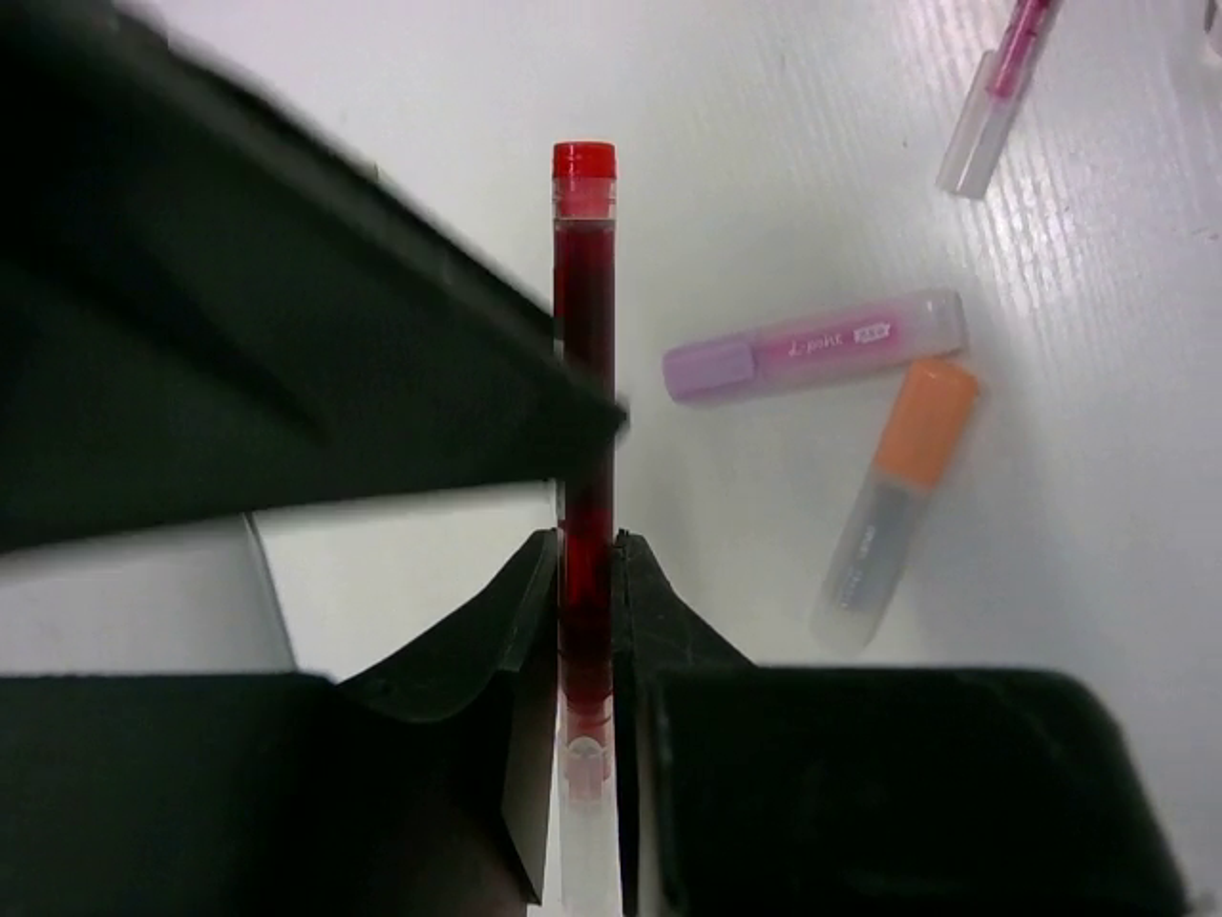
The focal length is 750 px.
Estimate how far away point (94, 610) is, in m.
0.53
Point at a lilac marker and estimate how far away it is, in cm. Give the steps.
Pixel: (812, 348)
Endpoints: (665, 384), (963, 319)
Size in the image = √((963 − 665)² + (384 − 319)²) = 305 px
Real size ≈ 11.7 cm
Depth = focal length × real size ÷ size in the image = 750 × 11.7 ÷ 305 = 28.8 cm
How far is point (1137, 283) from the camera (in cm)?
22.9
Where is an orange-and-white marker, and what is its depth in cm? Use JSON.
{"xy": [898, 497], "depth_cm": 26.9}
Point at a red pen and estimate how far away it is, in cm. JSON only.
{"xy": [585, 287], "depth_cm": 11.2}
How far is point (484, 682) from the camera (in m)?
0.08
